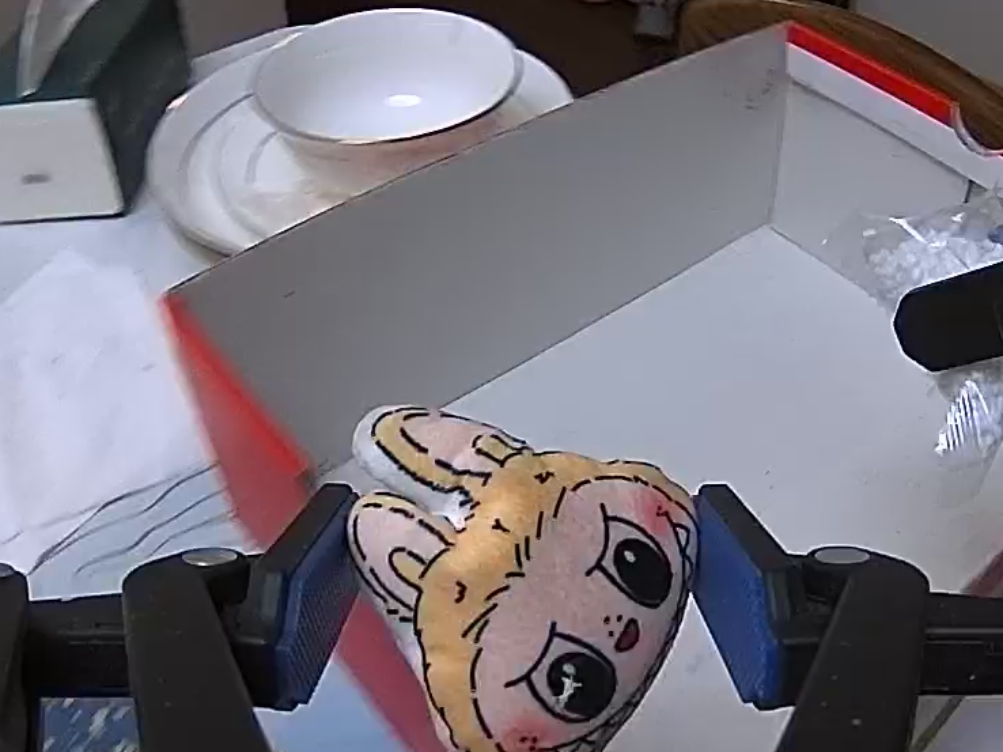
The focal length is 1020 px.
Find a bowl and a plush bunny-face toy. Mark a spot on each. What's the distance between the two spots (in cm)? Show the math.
Bowl: at (373, 91), depth: about 45.7 cm
Plush bunny-face toy: at (538, 577), depth: about 12.9 cm
Difference across the image: about 13.9 cm
Depth difference = 45.7 - 12.9 = 32.8 cm
Distance = sqrt(difference across the image^2 + depth difference^2) = sqrt(13.9^2 + 32.8^2) = 35.6 cm
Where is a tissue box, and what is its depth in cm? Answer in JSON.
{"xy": [63, 147], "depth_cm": 47.2}
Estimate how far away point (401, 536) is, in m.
0.135
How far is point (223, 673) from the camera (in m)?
0.080
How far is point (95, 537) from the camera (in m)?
0.347
